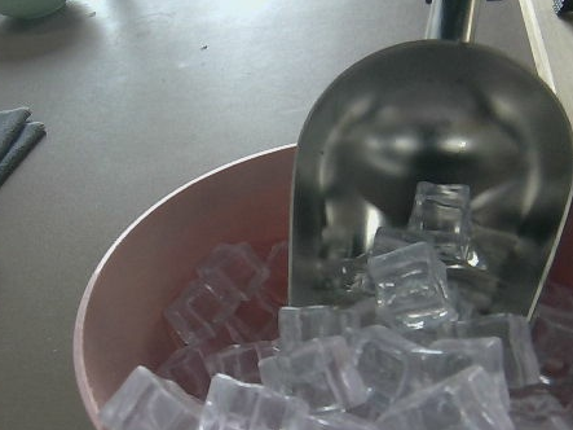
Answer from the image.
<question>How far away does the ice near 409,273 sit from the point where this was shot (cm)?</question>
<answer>I'd estimate 21 cm.</answer>
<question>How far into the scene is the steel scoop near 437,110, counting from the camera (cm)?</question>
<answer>I'd say 23 cm.</answer>
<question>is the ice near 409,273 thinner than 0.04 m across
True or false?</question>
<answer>True</answer>
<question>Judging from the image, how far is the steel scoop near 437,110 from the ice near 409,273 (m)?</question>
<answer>0.06 m</answer>
